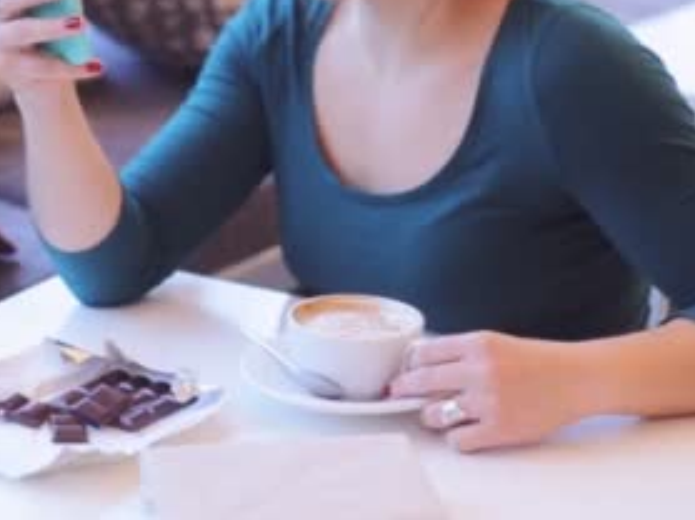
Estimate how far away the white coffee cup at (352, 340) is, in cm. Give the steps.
Endpoints: (279, 336), (422, 336)
Real span ≈ 9.4 cm
Span in pixels = 422 − 279 = 143 px
Focal length ≈ 1970 px
Distance from the camera = focal length × real span / span in pixels = 1970 × 9.4 / 143 = 129.5 cm
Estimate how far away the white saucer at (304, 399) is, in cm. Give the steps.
Endpoints: (242, 357), (417, 411)
Real span ≈ 12.1 cm
Span in pixels = √((417 − 242)² + (411 − 357)²) = 183 px
Distance from the camera = focal length × real span / span in pixels = 1970 × 12.1 / 183 = 130.3 cm
